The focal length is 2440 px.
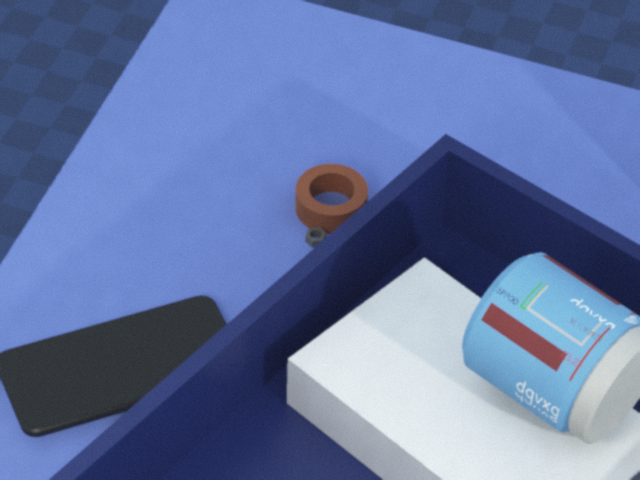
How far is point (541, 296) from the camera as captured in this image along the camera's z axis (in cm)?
148.6

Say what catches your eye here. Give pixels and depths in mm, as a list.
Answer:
- phone (103, 364): 1609 mm
- jar (556, 347): 1472 mm

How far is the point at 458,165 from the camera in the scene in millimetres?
1662

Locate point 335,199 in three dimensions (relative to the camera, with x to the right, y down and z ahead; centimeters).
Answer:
(1.1, -2.9, 173.0)

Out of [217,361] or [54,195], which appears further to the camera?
[54,195]

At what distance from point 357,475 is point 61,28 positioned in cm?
153.8

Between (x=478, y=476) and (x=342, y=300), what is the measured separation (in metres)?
0.193

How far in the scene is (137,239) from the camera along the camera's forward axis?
1.699 meters

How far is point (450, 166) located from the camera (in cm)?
166.9

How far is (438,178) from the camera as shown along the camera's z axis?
1.669 metres

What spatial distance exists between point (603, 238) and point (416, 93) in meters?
0.255

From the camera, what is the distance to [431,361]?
156.4 cm

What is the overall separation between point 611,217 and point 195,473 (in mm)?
370

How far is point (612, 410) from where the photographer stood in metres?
1.497

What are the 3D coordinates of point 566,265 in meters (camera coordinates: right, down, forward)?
(0.166, 0.017, 1.647)

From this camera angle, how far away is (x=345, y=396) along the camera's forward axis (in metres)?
1.543

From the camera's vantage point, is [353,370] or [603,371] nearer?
[603,371]

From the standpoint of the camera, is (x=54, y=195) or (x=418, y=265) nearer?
(x=418, y=265)
